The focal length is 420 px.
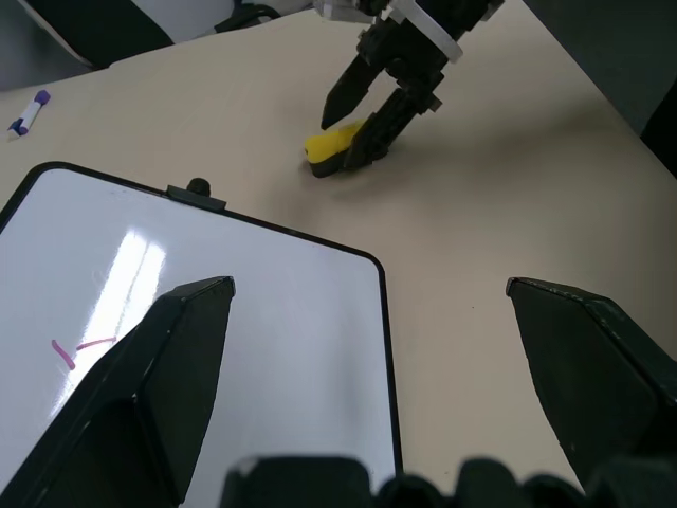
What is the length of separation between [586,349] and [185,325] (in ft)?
0.230

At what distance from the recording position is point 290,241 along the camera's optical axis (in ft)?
0.832

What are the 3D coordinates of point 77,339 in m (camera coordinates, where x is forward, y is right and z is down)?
(0.170, -0.108, 0.035)

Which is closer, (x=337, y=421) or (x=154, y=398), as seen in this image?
(x=154, y=398)

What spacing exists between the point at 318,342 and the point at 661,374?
0.175 m

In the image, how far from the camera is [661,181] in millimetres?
304

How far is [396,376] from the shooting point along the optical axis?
249 mm

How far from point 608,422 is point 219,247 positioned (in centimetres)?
19.6

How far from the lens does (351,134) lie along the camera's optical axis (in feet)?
1.116

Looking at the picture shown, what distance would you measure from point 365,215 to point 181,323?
26.1cm

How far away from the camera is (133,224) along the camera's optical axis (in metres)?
0.211

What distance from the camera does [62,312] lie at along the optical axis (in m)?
0.175

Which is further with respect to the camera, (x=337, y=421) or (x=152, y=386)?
(x=337, y=421)

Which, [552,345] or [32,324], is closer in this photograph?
[552,345]

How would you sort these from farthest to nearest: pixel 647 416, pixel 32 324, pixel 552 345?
pixel 32 324 → pixel 552 345 → pixel 647 416

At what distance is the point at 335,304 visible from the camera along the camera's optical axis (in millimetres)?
244

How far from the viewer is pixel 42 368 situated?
0.160m

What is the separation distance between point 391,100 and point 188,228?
0.574 ft

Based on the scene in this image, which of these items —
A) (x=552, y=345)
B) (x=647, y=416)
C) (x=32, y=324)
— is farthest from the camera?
(x=32, y=324)

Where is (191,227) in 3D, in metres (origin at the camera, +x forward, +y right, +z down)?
(0.226, -0.080, -0.015)

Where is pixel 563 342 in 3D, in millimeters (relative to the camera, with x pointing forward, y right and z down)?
(79, 43, 17)

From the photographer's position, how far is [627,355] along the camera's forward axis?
0.210 ft

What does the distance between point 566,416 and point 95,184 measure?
23.1cm
